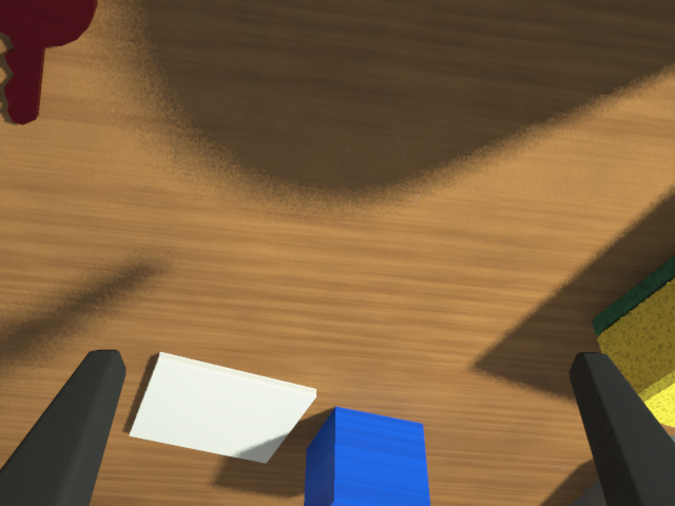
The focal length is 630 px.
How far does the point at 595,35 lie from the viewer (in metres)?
0.142

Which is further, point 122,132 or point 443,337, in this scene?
point 443,337

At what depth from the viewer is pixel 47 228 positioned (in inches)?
7.36

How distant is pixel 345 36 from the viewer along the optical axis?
0.143 metres

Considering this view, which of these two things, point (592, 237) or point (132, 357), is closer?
point (592, 237)

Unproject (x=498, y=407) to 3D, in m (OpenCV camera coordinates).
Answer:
(0.065, 0.063, 0.256)

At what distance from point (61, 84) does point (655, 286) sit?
177mm

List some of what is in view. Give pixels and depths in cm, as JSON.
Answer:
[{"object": "block", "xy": [366, 462], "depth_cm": 24.5}, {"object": "tile", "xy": [218, 409], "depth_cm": 25.3}, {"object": "key", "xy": [32, 41], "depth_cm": 14.1}]

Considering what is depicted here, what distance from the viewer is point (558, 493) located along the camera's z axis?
31.4cm

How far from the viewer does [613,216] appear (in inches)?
7.13

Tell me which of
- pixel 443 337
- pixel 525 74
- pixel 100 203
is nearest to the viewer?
pixel 525 74

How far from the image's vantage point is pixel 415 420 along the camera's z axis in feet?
0.867

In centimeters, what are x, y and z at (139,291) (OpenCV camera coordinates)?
(-6.5, 1.3, 20.7)

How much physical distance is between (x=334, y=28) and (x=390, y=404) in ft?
0.529

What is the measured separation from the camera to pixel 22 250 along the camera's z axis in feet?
0.636

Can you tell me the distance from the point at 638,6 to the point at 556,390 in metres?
0.155

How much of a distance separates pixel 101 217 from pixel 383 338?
0.337 feet

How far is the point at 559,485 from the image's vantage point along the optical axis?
12.11 inches
